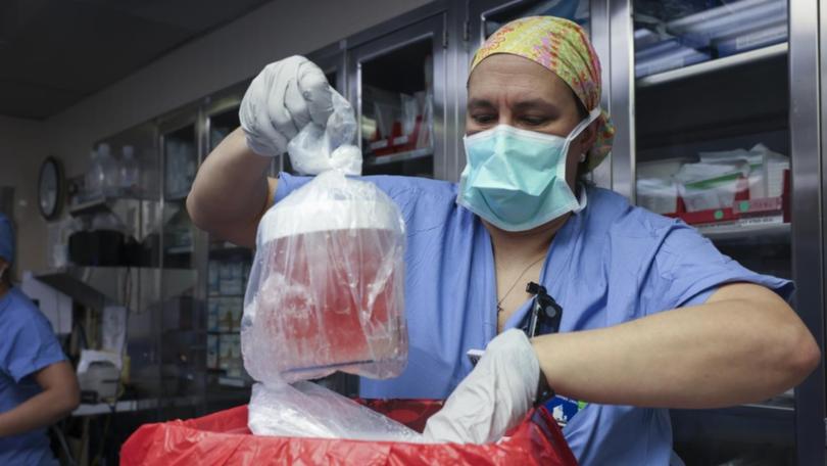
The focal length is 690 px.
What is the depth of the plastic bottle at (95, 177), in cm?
425.4
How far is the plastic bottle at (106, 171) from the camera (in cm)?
416.4
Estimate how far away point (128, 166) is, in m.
3.95
